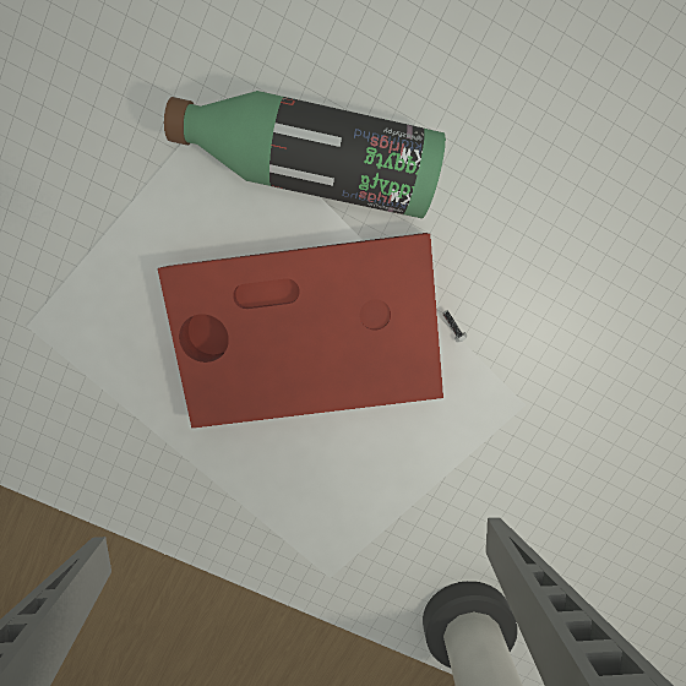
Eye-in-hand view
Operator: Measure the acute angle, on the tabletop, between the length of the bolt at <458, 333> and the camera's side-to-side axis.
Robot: 56 deg
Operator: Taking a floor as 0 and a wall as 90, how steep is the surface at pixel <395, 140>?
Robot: 28 deg
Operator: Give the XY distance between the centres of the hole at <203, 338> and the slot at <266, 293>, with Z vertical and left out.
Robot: 6cm
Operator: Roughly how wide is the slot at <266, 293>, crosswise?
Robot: 2cm
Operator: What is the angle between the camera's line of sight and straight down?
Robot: 14 deg
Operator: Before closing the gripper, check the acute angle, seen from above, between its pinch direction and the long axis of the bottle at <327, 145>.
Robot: 13 deg
